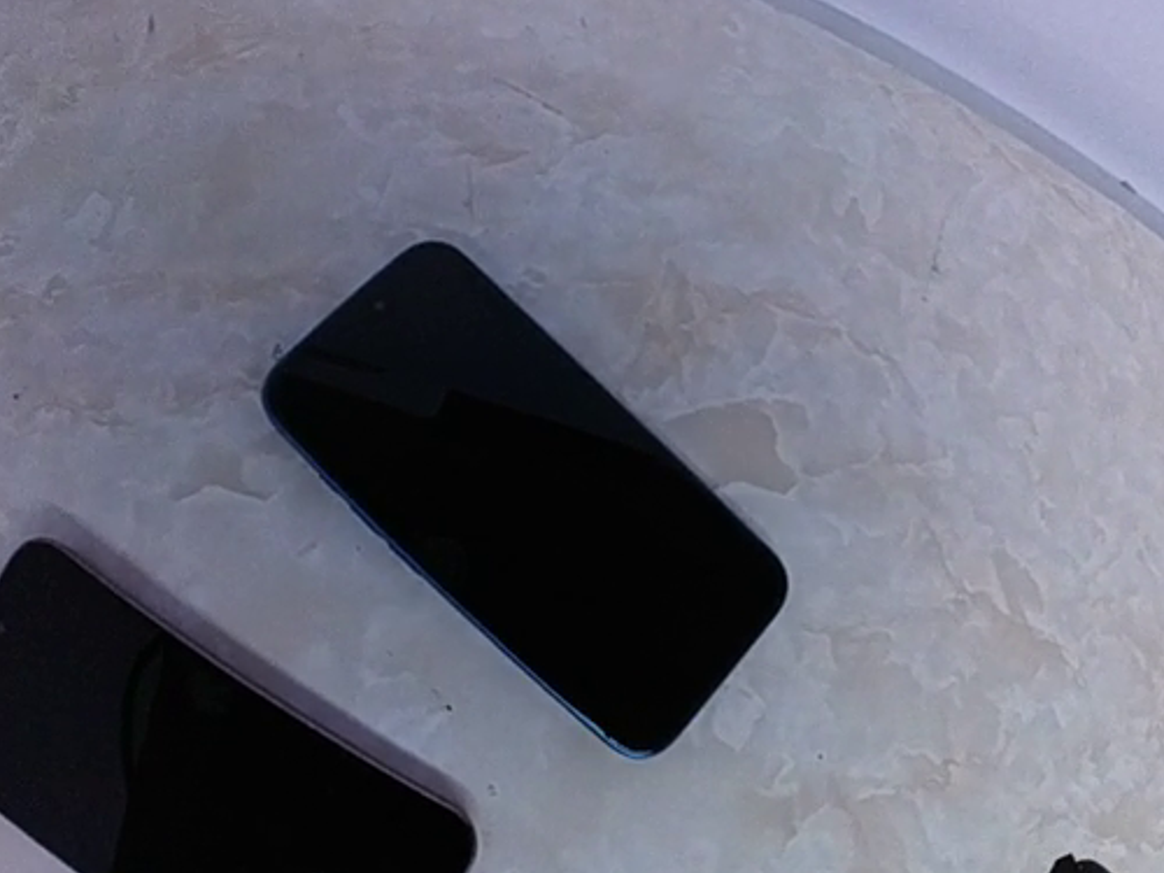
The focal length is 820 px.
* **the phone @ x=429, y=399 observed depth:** 21 cm.
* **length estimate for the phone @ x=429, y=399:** 15 cm.
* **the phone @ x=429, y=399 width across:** 7 cm.
